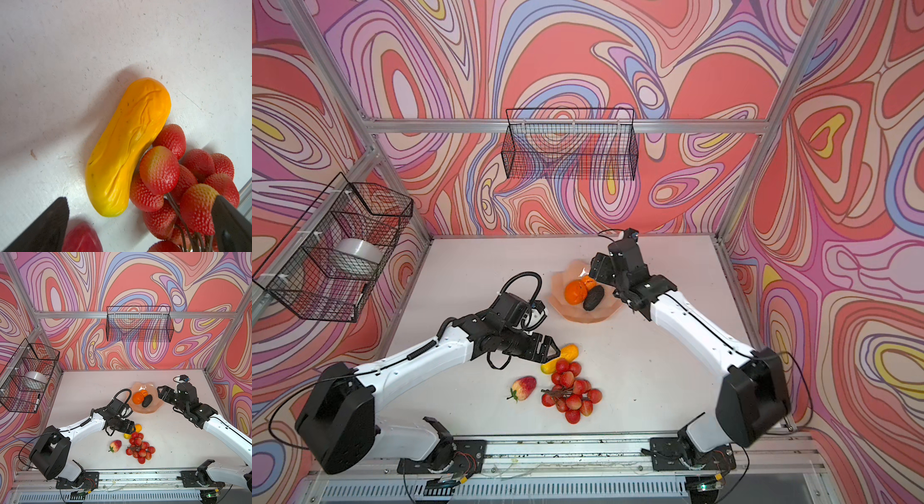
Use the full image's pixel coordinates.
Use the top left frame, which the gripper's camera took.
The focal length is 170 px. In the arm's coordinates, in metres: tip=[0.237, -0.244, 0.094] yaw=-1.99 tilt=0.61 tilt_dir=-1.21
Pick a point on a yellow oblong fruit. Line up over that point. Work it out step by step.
Yellow oblong fruit: pixel (128, 146)
Spot straight below the gripper: (109, 177)
Error right in the image ≈ 0.017 m
Error up in the image ≈ 0.022 m
Image right, in the arm's axes = (cos(yaw), sin(yaw)) = (cos(-1.99), sin(-1.99)) = (-0.407, -0.913)
Image up, in the arm's axes = (-sin(yaw), cos(yaw)) = (0.913, -0.407)
Move = error right × image right + error up × image up = 0.017 × (-0.407, -0.913) + 0.022 × (0.913, -0.407) = (0.013, -0.024) m
New position = tip + move = (0.237, -0.244) + (0.013, -0.024) = (0.250, -0.268) m
Distance to move = √(0.013² + (-0.024)²) = 0.027 m
Lined up before the move (within 0.02 m)? 0.027 ≥ 0.02, so no
